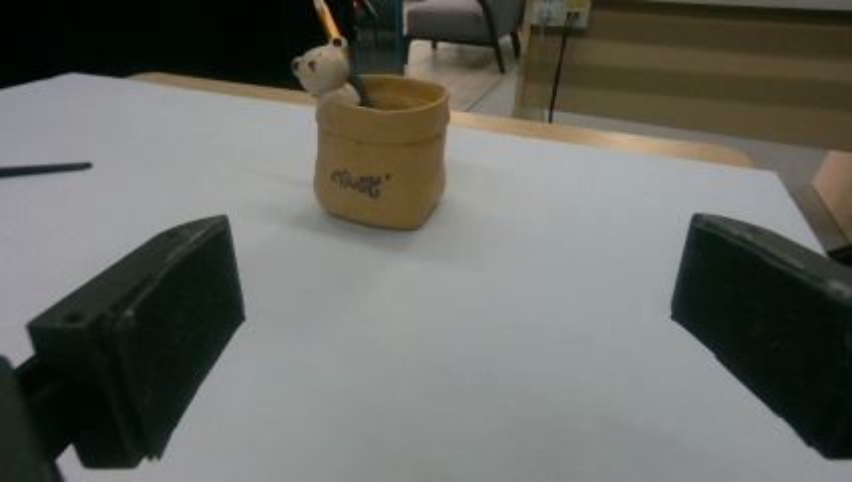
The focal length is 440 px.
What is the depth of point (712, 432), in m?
0.161
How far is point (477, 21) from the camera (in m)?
3.130
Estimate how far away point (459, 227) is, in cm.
27.8
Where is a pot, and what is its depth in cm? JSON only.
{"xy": [382, 151], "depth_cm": 24.1}
